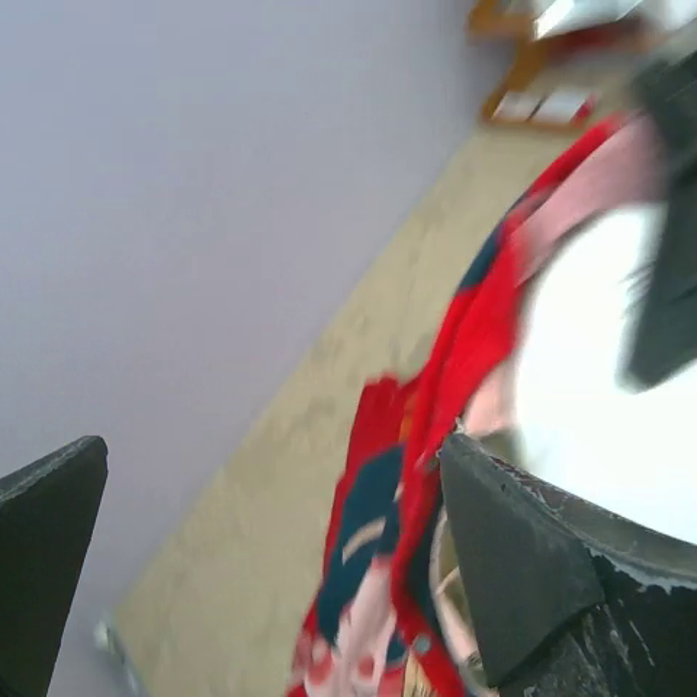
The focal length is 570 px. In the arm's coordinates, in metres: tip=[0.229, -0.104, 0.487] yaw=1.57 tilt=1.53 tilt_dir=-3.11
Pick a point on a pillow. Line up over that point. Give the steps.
Pillow: pixel (601, 394)
Where the gripper would land: (600, 693)
Offset right in the picture ~ 0.080 m
Offset up in the picture ~ 0.058 m
Picture right, in the arm's axes = (cos(yaw), sin(yaw)) = (cos(1.57), sin(1.57)) = (0.001, 1.000)
Picture up, in the arm's axes = (-sin(yaw), cos(yaw)) = (-1.000, 0.001)
Move = offset right * picture right + offset up * picture up = 0.080 * (0.001, 1.000) + 0.058 * (-1.000, 0.001) = (-0.058, 0.080) m
Target = tip + move = (0.229, -0.104) + (-0.058, 0.080) = (0.171, -0.024) m
Distance to move = sqrt((-0.058)**2 + 0.080**2) = 0.099 m
Already lined up (within 0.02 m)? 0.099 >= 0.02, so no
